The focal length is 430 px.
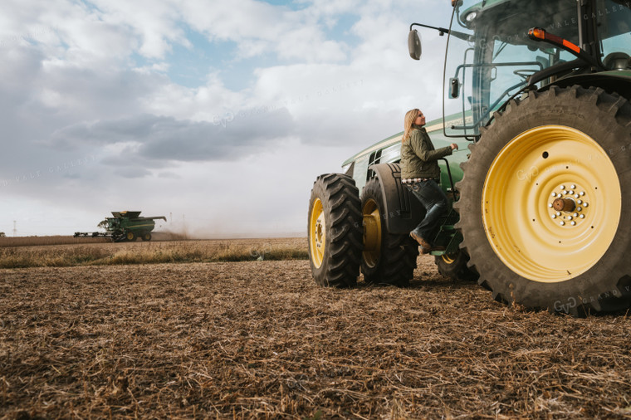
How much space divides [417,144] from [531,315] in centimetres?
211

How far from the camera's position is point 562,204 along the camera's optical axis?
2.99 meters

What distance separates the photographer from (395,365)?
84.6 inches

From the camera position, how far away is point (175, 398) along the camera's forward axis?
1.82 metres

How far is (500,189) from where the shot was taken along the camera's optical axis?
3.47 m

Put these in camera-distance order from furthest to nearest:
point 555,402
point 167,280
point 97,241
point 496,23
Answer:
point 97,241
point 167,280
point 496,23
point 555,402

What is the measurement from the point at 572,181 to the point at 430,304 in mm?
1514

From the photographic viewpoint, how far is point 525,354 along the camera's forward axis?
2.23 m

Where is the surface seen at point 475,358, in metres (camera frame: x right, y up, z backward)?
(0.83, -0.77, -2.23)

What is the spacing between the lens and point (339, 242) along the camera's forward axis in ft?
15.6

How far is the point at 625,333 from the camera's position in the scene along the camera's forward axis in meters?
2.47

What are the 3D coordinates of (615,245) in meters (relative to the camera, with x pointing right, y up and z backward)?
(1.81, -0.21, -2.60)

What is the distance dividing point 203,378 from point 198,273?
5.81 metres

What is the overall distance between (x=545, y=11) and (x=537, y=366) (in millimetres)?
3254

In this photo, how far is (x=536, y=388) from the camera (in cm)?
181

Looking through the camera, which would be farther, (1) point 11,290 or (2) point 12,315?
(1) point 11,290

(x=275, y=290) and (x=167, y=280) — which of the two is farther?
(x=167, y=280)

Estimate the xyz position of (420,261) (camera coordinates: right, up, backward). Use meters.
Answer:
(2.47, -1.20, -10.18)

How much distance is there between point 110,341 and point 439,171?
341 cm

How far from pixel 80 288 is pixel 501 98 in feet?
18.3

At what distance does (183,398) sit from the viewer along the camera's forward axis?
1820mm

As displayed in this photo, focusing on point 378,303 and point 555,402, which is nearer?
point 555,402

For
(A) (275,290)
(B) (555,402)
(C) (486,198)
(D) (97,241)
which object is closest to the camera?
(B) (555,402)
